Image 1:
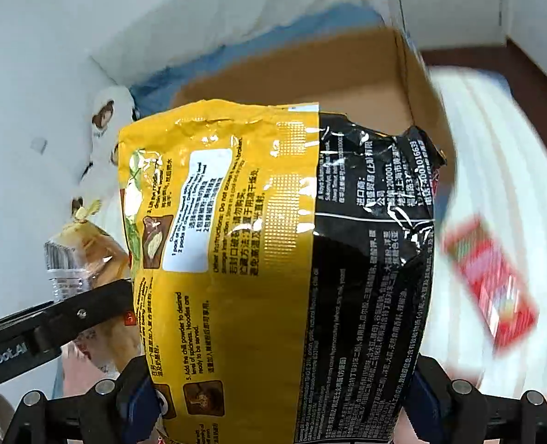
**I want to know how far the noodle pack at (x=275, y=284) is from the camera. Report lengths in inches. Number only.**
2.9

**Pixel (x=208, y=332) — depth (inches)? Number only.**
3.0

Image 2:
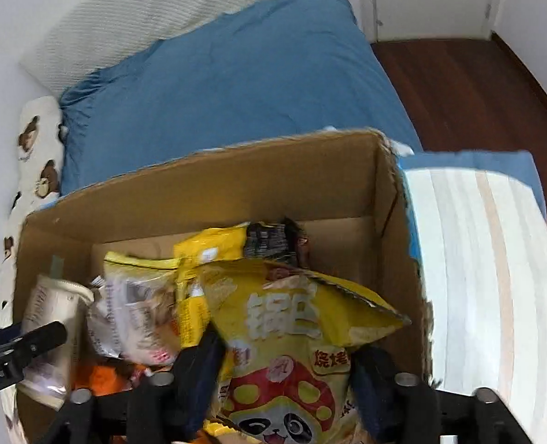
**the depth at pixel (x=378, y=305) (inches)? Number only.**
3.7

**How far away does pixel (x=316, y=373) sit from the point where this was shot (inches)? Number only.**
3.5

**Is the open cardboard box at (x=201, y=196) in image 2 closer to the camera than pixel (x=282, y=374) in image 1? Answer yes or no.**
no

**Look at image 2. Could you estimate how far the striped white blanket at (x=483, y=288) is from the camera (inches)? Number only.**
7.5

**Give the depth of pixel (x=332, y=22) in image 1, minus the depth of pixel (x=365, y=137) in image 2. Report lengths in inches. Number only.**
37.5

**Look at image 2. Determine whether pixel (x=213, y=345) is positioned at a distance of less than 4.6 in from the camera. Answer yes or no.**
yes

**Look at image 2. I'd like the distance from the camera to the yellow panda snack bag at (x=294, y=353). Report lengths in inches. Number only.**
3.6

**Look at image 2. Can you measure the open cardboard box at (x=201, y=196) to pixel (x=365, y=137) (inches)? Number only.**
4.8

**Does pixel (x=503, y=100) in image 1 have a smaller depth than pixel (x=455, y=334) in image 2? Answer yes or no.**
no

